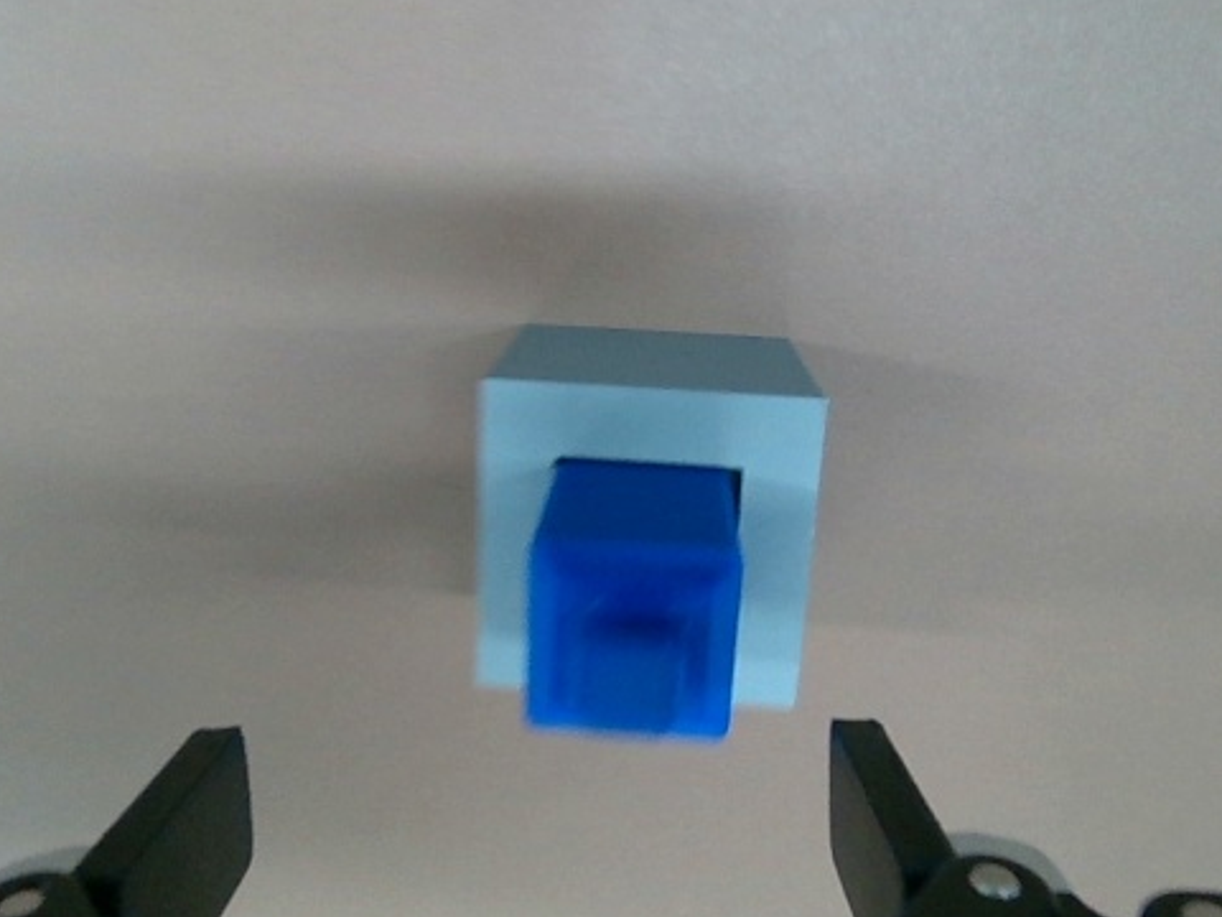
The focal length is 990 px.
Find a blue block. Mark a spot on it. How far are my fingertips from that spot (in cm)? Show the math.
Where the fingertips would meet: at (548, 716), depth ≈ 15.5 cm
Blue block: at (635, 554), depth ≈ 21.0 cm
Ahead = object depth - fingertip depth = 21.0 - 15.5 = 5.5 cm
Right of the fingertips ≈ 1.5 cm
Down from the fingertips ≈ -1.6 cm
Total distance = sqrt(ahead^2 + right^2 + down^2) = sqrt(5.5^2 + 1.5^2 + (-1.6)^2) = 5.9 cm
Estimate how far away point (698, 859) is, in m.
0.377
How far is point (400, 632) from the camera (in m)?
0.362
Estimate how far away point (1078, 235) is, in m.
0.316
